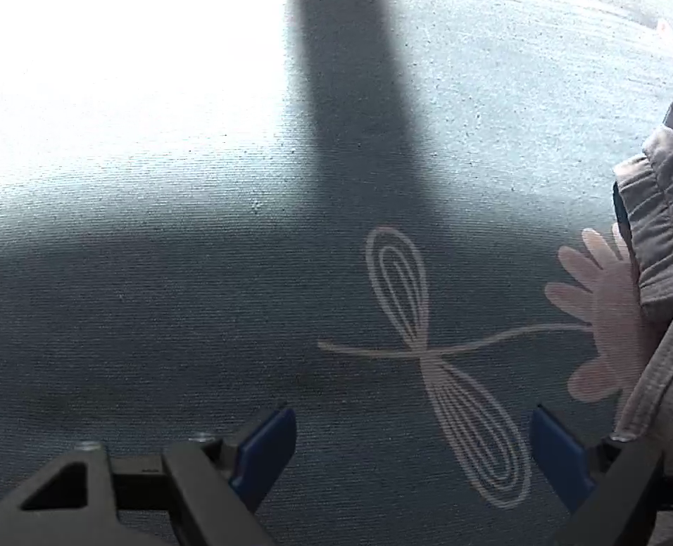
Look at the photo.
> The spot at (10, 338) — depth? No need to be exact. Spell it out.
Twenty-one centimetres.
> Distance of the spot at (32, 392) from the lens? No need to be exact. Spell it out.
Twenty centimetres.
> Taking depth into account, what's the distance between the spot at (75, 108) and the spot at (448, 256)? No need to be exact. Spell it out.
Twenty-two centimetres.
